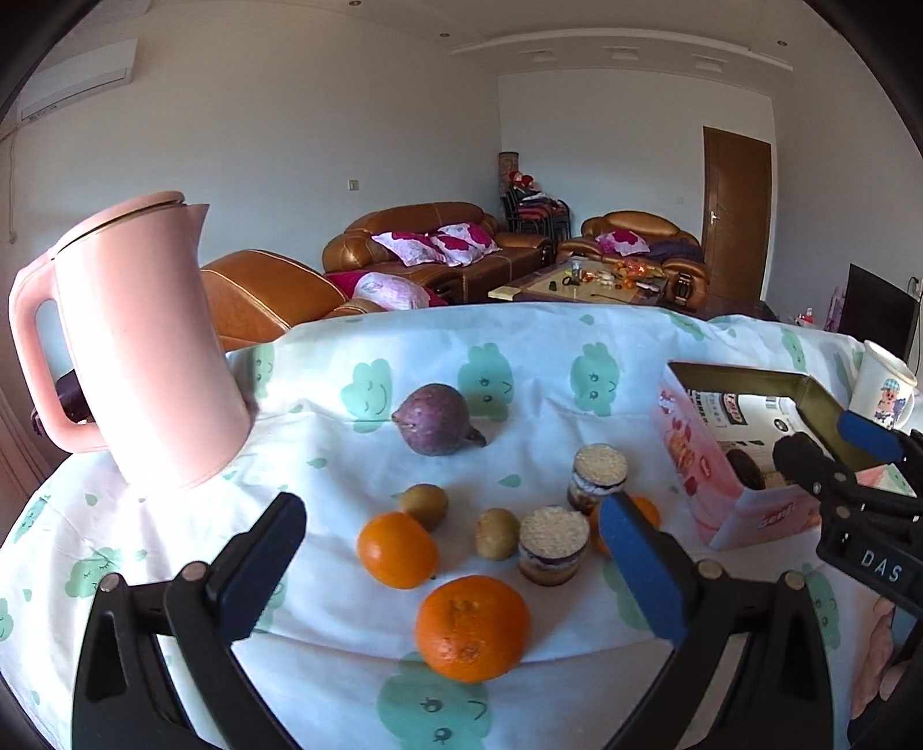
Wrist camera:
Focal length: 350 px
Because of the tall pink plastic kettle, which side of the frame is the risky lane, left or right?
left
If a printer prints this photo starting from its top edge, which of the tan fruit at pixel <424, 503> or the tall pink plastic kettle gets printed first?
the tall pink plastic kettle
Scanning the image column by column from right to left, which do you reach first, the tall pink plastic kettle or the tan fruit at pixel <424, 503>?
the tan fruit
